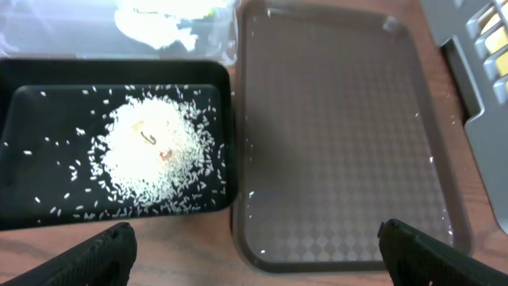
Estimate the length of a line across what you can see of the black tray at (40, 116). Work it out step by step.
Actual size ≈ 18.5 cm
Opposite edges: (118, 60), (118, 218)
Size in pixels = 218 - 60 = 158 px
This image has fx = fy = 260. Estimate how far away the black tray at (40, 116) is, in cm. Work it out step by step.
Depth = focal length × actual size / size in pixels = 260 × 18.5 / 158 = 30.4 cm
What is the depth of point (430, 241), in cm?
7.2
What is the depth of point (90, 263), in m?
0.074
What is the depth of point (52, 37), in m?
0.342
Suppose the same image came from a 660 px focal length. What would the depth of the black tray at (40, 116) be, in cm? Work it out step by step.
Depth = focal length × actual size / size in pixels = 660 × 18.5 / 158 = 77.3 cm
